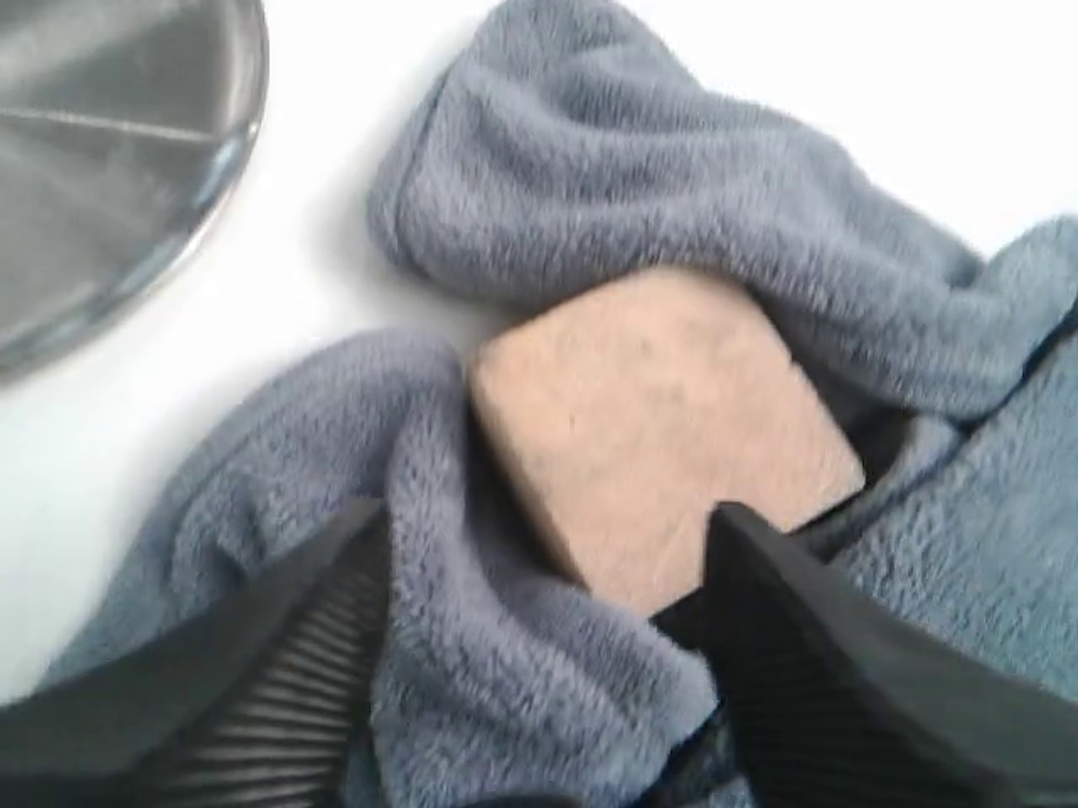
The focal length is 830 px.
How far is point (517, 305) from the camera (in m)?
0.290
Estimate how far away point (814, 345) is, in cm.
22.8
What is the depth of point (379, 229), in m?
0.282
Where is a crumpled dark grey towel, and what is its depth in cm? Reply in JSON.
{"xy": [709, 169], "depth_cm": 24.1}
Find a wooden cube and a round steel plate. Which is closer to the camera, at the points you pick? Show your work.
Wooden cube: pixel (657, 430), depth ≈ 21.3 cm
Round steel plate: pixel (101, 154), depth ≈ 30.6 cm
Comparison: 21.3 < 30.6
Closer to the camera: wooden cube
